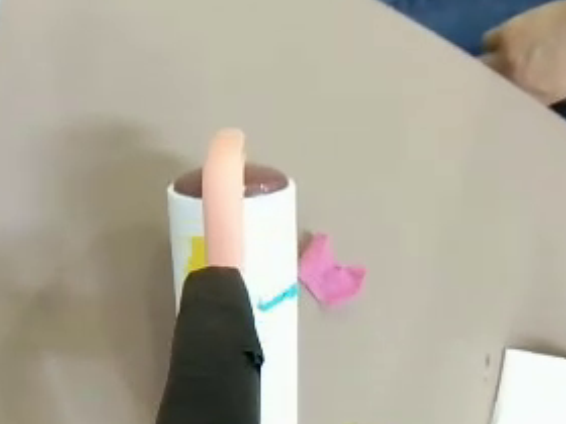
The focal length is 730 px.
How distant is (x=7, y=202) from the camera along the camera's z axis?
0.827 feet

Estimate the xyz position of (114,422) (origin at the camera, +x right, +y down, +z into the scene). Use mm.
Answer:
(-66, 83, 276)

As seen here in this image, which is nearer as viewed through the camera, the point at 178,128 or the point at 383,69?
the point at 178,128

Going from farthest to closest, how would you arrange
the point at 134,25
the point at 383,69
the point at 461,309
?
the point at 461,309 > the point at 383,69 > the point at 134,25

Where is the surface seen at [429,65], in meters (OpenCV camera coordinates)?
(0.083, -0.082, 0.401)

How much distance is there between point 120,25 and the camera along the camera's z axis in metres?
0.284

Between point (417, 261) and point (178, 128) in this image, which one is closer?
point (178, 128)

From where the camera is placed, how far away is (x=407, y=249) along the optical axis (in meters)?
0.384

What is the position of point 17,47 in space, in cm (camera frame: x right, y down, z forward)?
(-9.6, -6.4, 25.7)

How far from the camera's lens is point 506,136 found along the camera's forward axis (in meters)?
0.448

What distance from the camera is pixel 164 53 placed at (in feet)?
0.971

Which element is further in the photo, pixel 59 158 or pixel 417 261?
pixel 417 261

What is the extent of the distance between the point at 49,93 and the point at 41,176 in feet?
0.105

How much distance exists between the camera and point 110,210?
278 mm

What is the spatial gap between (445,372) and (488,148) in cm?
13.5

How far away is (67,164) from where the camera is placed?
26.8 cm

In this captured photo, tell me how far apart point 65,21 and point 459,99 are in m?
0.237

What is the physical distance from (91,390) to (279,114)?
5.82 inches

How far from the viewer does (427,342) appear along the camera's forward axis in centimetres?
39.5

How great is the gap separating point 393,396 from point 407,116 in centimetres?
14.7

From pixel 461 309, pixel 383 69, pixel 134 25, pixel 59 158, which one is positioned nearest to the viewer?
pixel 59 158

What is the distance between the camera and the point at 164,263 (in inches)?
11.53

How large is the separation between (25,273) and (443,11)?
61.5 centimetres
